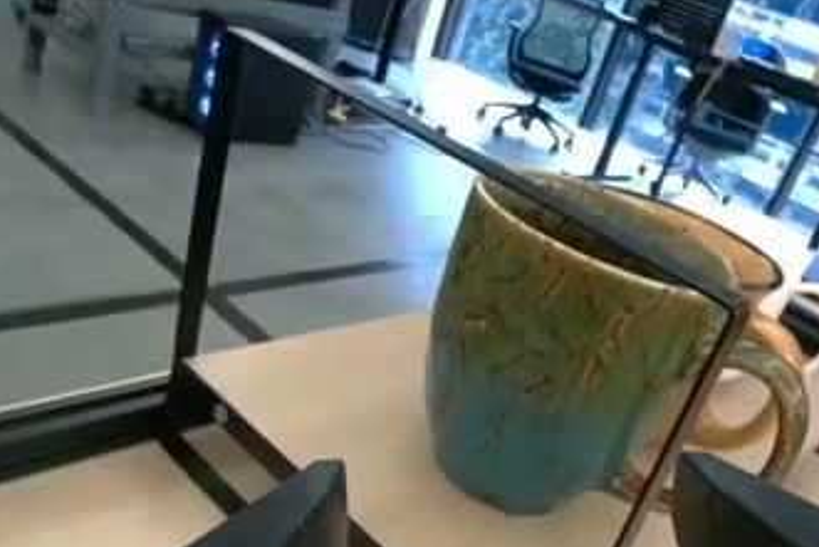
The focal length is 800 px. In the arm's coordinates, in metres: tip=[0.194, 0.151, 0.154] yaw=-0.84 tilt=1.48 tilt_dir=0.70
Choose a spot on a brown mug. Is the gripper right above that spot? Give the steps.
Brown mug: at (562, 370)
Going straight down, the gripper lands: below the picture
Gap right in the picture ≈ 0.048 m
Gap up in the picture ≈ 0.144 m
Picture right, in the arm's axes = (cos(yaw), sin(yaw)) = (cos(-0.84), sin(-0.84)) = (0.667, -0.745)
Picture up, in the arm's axes = (-sin(yaw), cos(yaw)) = (0.745, 0.667)
Move = gap right × picture right + gap up × picture up = 0.048 × (0.667, -0.745) + 0.144 × (0.745, 0.667) = (0.139, 0.060) m
Goal = tip + move = (0.194, 0.151) + (0.139, 0.060) = (0.333, 0.211) m
Length of the move = √(0.139² + 0.060²) = 0.151 m
Lined up (within 0.02 m)? 0.151 ≥ 0.02, so no
